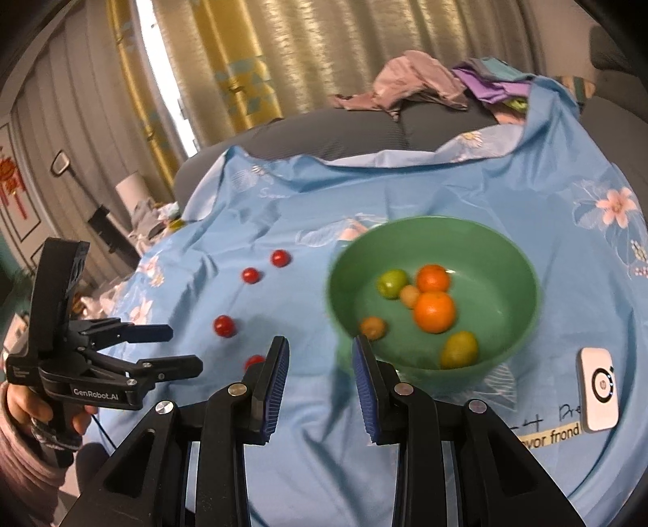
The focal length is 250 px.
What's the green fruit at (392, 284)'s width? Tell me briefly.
Looks like 1.2 inches.

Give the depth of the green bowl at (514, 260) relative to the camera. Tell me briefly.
Roughly 7.7 inches from the viewpoint.

